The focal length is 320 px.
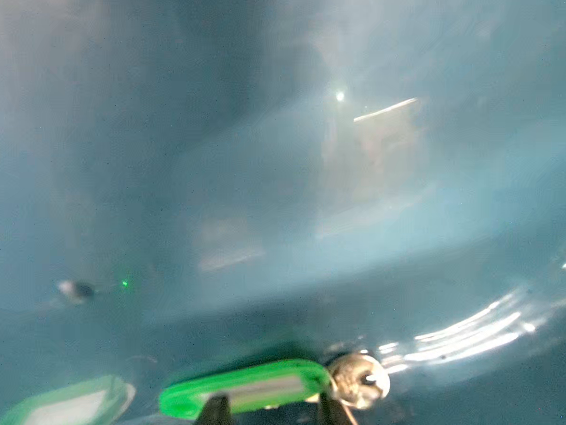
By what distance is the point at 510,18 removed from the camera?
5.3cm

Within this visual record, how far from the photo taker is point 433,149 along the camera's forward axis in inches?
2.51

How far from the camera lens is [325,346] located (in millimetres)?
113

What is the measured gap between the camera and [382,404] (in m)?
0.122

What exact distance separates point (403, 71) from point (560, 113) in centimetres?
3.1

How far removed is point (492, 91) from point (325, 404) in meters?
0.081

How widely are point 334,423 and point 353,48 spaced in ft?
0.257

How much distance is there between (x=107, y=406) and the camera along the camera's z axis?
11.1 centimetres

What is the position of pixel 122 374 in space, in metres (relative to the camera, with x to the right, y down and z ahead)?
(-0.056, 0.053, 0.109)

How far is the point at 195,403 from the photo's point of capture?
113 mm

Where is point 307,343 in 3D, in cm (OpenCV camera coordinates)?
(0.8, 4.3, 11.2)

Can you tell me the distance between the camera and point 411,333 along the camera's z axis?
4.30 inches

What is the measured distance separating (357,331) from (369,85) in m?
0.081

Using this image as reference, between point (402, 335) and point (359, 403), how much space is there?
3.5 centimetres

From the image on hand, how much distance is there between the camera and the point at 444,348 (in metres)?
0.111

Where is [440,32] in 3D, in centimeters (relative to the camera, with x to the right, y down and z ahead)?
(2.6, -2.8, 5.4)

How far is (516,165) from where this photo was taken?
6.5 cm
